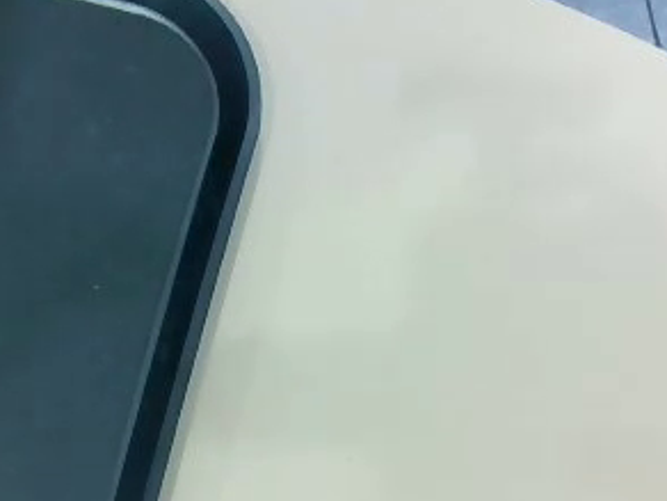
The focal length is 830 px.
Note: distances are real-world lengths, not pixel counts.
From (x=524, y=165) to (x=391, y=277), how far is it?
2.86 inches

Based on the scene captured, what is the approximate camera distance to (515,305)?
30.8 cm

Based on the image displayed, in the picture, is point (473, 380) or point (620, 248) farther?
point (620, 248)

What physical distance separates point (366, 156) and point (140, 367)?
0.113 meters

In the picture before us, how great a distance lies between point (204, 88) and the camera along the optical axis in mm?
299

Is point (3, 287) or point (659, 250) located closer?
point (3, 287)

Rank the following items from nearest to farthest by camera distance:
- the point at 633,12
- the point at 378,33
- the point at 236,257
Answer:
the point at 236,257
the point at 378,33
the point at 633,12

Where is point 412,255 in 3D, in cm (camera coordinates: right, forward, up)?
(2.9, 30.4, -0.1)

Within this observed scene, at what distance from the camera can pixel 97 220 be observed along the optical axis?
0.281 m

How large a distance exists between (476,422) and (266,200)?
0.367ft

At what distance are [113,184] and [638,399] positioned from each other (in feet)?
0.715

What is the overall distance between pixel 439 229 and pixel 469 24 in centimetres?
9.0

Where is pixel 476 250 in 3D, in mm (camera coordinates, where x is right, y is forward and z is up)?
(54, 309, 0)

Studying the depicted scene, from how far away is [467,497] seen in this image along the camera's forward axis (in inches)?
11.42

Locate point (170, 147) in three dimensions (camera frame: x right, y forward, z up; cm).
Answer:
(-5.8, 29.2, 3.8)

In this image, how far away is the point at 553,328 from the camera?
31.0 centimetres

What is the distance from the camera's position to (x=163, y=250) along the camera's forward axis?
11.17 inches

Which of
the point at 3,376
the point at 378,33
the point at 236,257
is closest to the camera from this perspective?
the point at 3,376

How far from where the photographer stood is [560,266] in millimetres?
315

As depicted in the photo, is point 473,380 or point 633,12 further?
point 633,12

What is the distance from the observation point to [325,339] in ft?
0.956

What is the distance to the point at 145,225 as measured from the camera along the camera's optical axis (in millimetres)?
284

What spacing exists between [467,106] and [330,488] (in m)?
0.155
